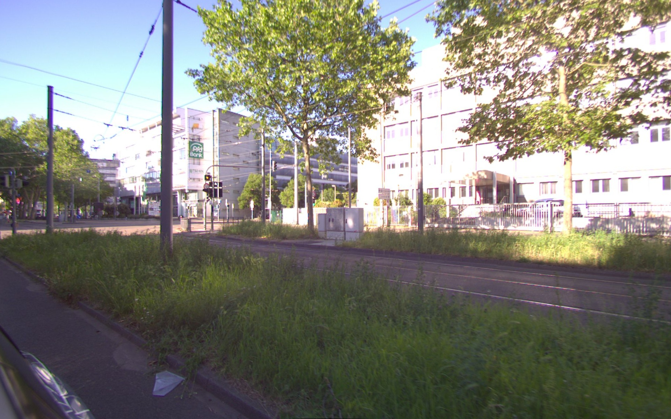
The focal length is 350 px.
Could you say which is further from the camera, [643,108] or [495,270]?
[643,108]

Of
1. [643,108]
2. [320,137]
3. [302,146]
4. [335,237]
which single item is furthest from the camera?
[302,146]

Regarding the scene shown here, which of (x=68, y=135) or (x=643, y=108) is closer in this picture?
(x=643, y=108)

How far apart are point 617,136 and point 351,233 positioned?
9958 millimetres

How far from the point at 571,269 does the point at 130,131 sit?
18.4 m

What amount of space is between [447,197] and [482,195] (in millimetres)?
4784

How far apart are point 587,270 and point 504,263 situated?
185 centimetres

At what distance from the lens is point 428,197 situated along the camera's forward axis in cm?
4682

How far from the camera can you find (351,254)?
42.0ft

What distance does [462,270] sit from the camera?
8.95m

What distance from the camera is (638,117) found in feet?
32.6

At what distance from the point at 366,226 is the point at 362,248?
9.31ft

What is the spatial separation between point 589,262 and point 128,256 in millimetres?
10246

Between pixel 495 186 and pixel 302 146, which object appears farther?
pixel 495 186

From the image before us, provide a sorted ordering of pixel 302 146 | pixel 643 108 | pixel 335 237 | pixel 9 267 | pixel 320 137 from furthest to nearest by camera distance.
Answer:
pixel 302 146, pixel 320 137, pixel 335 237, pixel 643 108, pixel 9 267

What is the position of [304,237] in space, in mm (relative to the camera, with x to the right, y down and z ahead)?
(-1328, 1441, 17774)

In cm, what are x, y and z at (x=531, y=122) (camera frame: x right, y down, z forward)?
(754, -313, 1310)

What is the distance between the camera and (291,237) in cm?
1797

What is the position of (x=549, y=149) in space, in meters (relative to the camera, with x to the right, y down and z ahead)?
(8.26, -2.13, 13.12)

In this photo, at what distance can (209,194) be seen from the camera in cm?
2474

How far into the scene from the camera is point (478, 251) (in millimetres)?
10491

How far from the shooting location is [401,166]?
2292 inches

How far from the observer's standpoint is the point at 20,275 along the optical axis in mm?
8518
